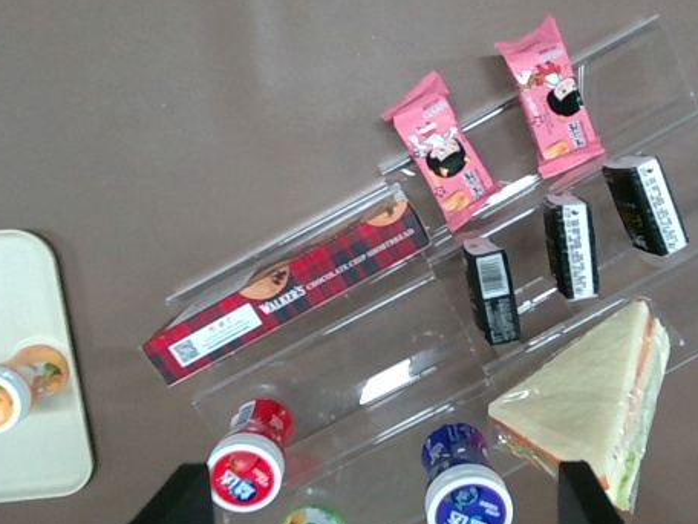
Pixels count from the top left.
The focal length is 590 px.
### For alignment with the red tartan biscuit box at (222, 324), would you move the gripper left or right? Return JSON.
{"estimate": "left"}

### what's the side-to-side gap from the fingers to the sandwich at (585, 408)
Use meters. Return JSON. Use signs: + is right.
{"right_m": 0.111}

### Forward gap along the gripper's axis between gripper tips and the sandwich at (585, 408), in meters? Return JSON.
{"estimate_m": 0.221}

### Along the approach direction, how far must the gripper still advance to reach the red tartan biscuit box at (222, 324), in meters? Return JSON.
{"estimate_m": 0.304}

